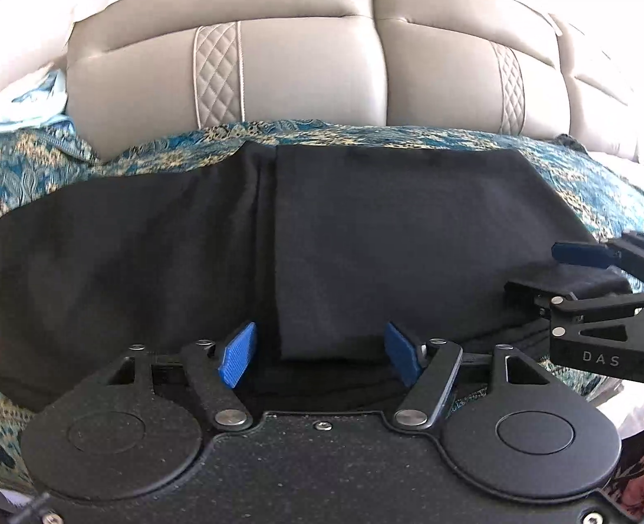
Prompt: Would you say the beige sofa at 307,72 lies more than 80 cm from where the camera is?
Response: no

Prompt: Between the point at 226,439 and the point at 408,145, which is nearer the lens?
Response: the point at 226,439

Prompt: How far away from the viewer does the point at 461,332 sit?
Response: ~16.9 cm

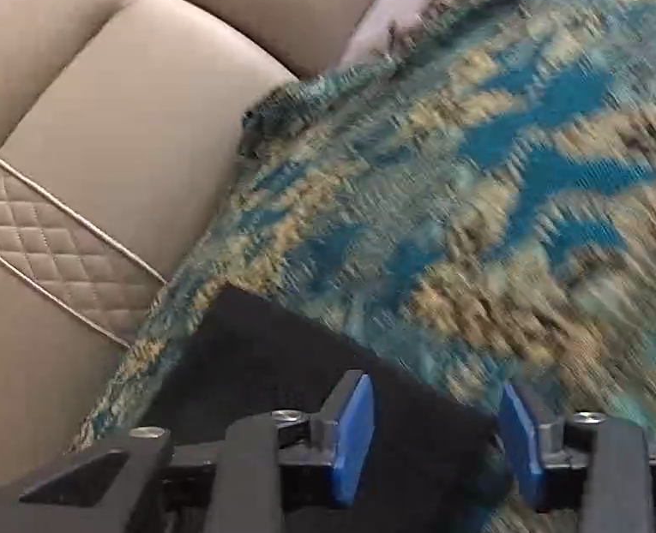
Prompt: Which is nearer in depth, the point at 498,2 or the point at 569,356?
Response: the point at 569,356

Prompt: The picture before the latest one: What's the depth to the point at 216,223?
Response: ~22.4 cm

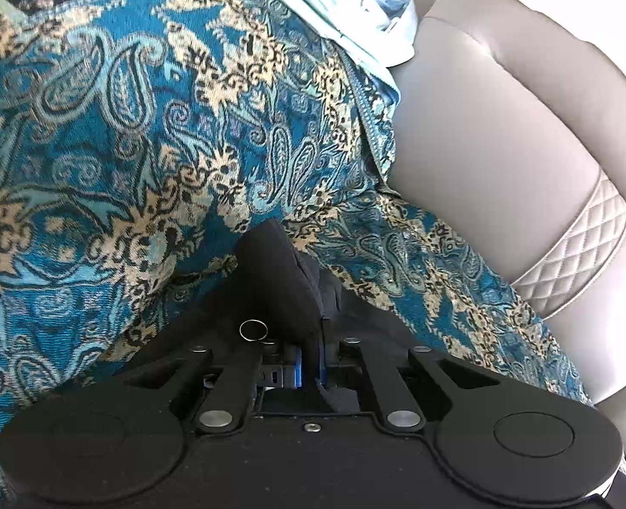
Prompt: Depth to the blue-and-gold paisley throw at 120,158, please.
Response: ~14.4 cm

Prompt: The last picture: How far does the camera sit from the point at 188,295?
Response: ~21.0 cm

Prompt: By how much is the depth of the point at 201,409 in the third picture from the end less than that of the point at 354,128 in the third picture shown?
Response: 27.7 cm

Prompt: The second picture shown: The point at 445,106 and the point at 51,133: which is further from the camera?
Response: the point at 51,133

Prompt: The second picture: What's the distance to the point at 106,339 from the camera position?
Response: ~58.3 cm

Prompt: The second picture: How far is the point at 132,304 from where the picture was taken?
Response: ~59.0 cm

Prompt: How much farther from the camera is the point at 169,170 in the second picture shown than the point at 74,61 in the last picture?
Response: 50.4 cm

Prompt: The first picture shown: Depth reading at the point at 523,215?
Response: ~25.4 cm

